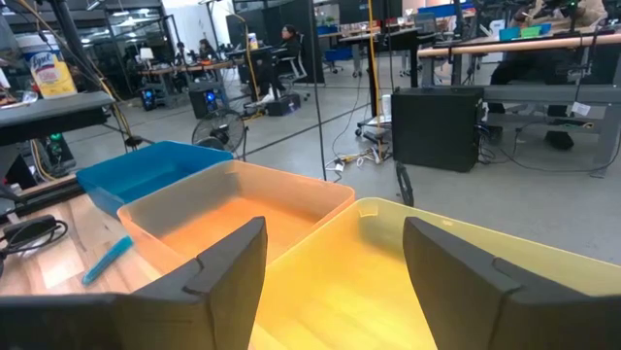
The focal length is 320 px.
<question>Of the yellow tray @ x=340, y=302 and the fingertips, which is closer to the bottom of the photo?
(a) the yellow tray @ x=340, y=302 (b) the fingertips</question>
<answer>a</answer>
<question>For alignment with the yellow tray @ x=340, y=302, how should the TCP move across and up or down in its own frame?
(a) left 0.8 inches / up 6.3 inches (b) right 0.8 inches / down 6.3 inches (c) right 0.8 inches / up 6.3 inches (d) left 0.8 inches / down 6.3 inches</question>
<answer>b</answer>
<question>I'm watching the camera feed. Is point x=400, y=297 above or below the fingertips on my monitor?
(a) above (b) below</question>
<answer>b</answer>
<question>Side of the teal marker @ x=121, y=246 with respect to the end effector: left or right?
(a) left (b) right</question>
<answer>a</answer>
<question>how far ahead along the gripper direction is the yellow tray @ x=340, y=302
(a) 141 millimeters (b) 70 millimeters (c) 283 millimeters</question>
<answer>a</answer>
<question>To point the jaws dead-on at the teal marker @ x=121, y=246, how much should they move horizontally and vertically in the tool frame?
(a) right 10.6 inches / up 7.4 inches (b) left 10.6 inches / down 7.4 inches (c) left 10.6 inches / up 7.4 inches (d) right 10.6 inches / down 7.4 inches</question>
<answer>b</answer>
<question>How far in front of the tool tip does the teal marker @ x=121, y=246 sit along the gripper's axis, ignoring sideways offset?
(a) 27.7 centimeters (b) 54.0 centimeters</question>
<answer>a</answer>
